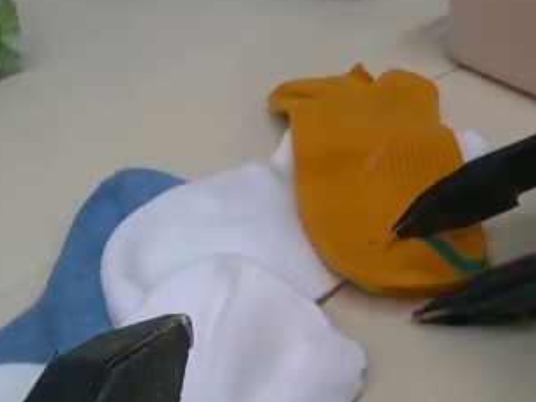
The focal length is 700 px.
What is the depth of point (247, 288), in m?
0.234
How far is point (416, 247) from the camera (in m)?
0.285
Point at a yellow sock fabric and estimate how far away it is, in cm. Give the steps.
Location: (374, 145)
Edge pixels: (299, 206), (462, 159)
Apparent size = √((462 − 299)² + (206 − 159)²) = 170 px
Actual size ≈ 8.1 cm
Distance from the camera = focal length × actual size / apparent size = 700 × 8.1 / 170 = 33.4 cm
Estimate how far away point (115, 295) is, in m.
0.246
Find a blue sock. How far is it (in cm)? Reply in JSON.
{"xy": [69, 314], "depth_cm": 24.9}
